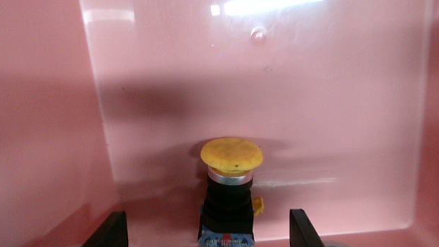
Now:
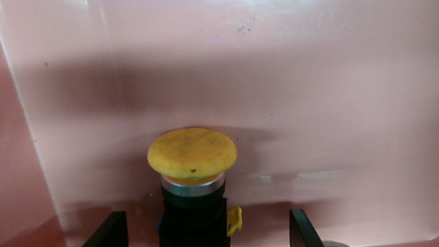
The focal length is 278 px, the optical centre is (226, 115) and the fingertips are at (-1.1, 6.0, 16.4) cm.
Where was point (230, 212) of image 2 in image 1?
[254, 200]
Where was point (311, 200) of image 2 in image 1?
[313, 195]
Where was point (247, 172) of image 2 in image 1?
[267, 171]
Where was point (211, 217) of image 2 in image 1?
[241, 202]
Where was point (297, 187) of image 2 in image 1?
[303, 184]
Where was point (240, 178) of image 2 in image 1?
[262, 175]
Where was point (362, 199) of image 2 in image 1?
[351, 195]
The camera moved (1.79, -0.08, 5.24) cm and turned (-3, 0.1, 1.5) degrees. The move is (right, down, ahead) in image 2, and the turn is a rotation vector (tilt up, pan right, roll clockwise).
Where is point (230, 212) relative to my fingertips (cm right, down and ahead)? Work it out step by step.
Match in image 1: (254, 200)
Lens distortion: small
Corrected for the turn = (254, 200) rotated by (3, -0.1, -1.5) degrees = (255, 184)
Disparity in y = 184 - 212 = -28 px
Pixels from centre = 184 - 115 = 69 px
Depth = (focal length * move down - pixels from centre * move ahead) / disparity = (278 * (-0.08) - 69 * 5.24) / (-28) = (-22.24 - 361.56) / (-28) = -383.8 / (-28) = 13.7 cm
Right of the camera = (x - centre x) * depth / focal length = (230 - 226) * 13.7 / 278 = 0.2 cm
Down from the camera = (y - centre y) * depth / focal length = (212 - 115) * 13.7 / 278 = 4.8 cm
Offset = (right, down, depth) - fingertips = (0.2, 4.8, 13.7) - (-1.1, 6.0, 16.4) = (1.3, -1.2, -2.7) cm
Between the fingers? maybe
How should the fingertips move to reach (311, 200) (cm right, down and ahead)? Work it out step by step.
Match in image 1: (313, 195)
Lens distortion: small
Corrected for the turn = (313, 195) rotated by (3, -0.1, -1.5) degrees = (313, 177)
Disparity in y = 177 - 200 = -23 px
Pixels from centre = 177 - 115 = 62 px
Depth = (focal length * move down - pixels from centre * move ahead) / disparity = (278 * (-0.08) - 62 * 5.24) / (-23) = (-22.24 - 324.88) / (-23) = -347.12 / (-23) = 15.1 cm
Right of the camera = (x - centre x) * depth / focal length = (311 - 226) * 15.1 / 278 = 4.6 cm
Down from the camera = (y - centre y) * depth / focal length = (200 - 115) * 15.1 / 278 = 4.6 cm
Offset = (right, down, depth) - fingertips = (4.6, 4.6, 15.1) - (-1.1, 6.0, 16.4) = (5.7, -1.4, -1.3) cm
Between the fingers? no
